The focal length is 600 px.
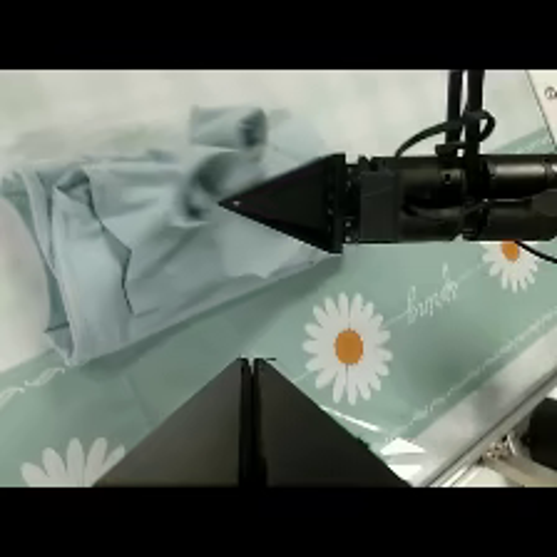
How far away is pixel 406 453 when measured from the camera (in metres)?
0.652

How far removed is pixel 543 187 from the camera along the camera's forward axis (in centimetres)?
41.1

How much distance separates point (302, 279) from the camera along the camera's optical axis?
61.5 centimetres

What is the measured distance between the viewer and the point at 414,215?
41.0cm

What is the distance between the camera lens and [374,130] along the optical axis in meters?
0.700

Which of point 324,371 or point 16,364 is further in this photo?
point 324,371

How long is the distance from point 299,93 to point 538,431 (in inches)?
19.41

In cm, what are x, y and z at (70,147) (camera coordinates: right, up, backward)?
(-16.3, 12.1, -51.7)

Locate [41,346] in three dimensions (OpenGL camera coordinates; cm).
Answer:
(-17.5, -4.7, -47.8)

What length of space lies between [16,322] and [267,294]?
0.234m

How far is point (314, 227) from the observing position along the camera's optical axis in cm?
41.1

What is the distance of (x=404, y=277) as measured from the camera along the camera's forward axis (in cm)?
68.7

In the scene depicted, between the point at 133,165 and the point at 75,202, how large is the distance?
0.065 m

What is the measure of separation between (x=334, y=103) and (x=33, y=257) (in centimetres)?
38.0

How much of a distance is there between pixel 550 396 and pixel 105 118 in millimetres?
629

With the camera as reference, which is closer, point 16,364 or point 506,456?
point 16,364

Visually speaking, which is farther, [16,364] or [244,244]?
[244,244]

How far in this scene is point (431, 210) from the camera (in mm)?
411

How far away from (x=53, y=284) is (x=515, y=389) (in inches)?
22.77

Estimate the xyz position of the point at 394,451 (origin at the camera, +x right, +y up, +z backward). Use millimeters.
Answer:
(145, -176, -644)

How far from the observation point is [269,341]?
23.05 inches
